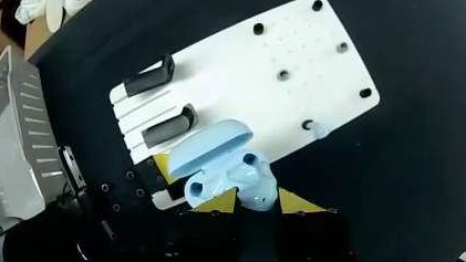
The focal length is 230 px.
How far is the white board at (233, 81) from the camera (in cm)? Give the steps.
Real size: about 15.8 cm
Edges: (212, 35), (272, 161)
Size in pixels = sqrt((272 - 212)^2 + (161 - 35)^2) = 140 px
Depth = focal length * real size / size in pixels = 230 * 15.8 / 140 = 26.0 cm
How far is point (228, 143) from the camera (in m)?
0.11
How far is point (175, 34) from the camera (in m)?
0.27
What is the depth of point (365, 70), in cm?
26.1
